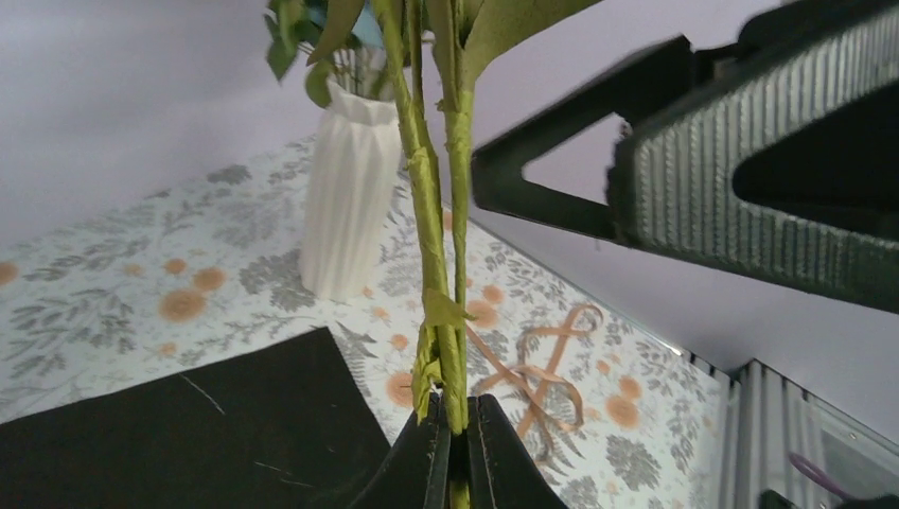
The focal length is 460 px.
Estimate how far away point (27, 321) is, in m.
0.397
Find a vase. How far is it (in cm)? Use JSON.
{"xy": [357, 154], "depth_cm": 39.2}
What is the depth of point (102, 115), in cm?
44.8
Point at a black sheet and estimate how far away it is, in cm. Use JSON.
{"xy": [139, 448], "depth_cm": 35.2}
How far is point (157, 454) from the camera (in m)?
0.353
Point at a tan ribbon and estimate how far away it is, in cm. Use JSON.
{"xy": [516, 373], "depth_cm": 51.6}
